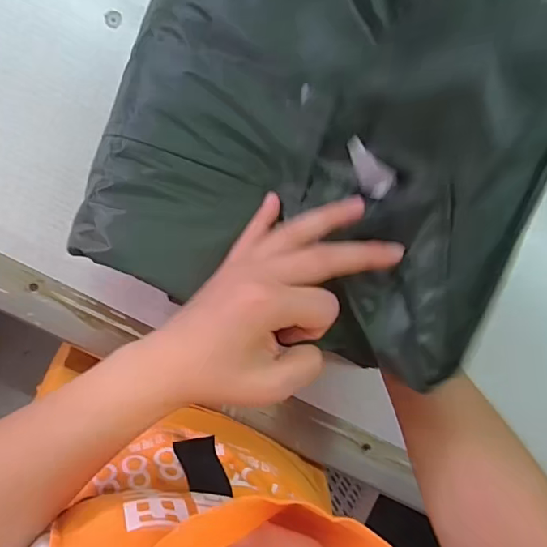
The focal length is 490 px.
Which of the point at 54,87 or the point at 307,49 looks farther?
the point at 54,87

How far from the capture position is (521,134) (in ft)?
0.87

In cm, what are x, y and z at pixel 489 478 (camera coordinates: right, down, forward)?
(13.2, 13.0, 32.7)

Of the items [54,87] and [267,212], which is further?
[54,87]

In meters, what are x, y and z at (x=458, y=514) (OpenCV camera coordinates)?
(0.115, 0.155, 0.329)

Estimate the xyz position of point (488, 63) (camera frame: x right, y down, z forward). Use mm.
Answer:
(101, -101, 259)

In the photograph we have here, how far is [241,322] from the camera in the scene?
0.25 m

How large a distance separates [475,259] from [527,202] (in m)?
0.04

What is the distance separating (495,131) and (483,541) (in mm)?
239

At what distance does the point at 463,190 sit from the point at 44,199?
1.129 feet

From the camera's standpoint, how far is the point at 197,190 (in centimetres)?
32.1

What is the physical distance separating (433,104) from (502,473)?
9.08 inches

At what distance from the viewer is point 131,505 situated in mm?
263

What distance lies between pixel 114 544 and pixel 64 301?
262 mm

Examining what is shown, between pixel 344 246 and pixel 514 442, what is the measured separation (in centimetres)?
18.9

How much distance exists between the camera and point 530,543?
0.30 meters

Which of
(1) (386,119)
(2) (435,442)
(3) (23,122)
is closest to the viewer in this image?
(1) (386,119)

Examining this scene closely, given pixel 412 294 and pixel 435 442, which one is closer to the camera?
pixel 412 294

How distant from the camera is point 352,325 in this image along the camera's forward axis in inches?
11.73

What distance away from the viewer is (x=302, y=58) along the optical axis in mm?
307

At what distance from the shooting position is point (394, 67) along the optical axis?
0.28 meters

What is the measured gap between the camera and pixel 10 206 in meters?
0.42

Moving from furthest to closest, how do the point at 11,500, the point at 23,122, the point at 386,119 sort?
the point at 23,122 > the point at 386,119 > the point at 11,500
